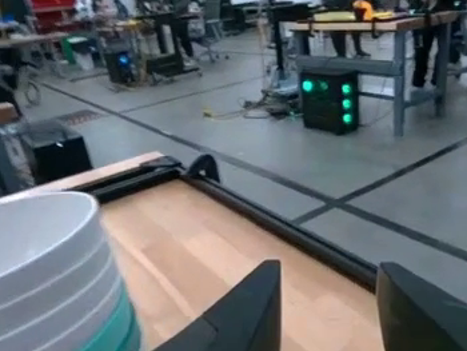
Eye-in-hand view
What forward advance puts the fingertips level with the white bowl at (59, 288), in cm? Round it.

Looks like 10 cm.

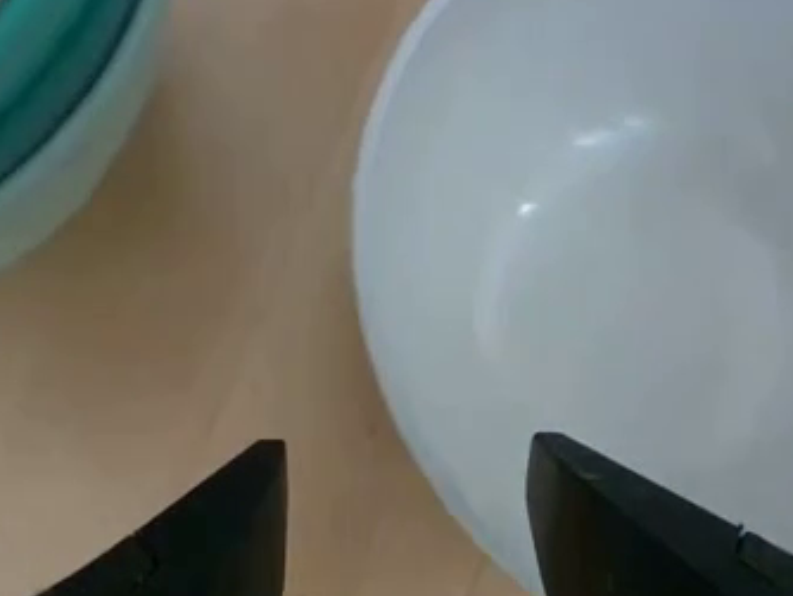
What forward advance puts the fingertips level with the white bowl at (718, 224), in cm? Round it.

Looks like 9 cm.

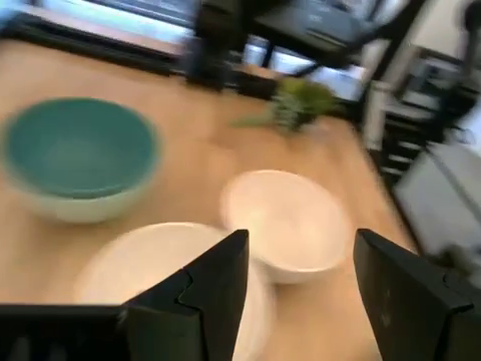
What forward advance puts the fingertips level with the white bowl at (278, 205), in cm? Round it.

Looks like 31 cm.

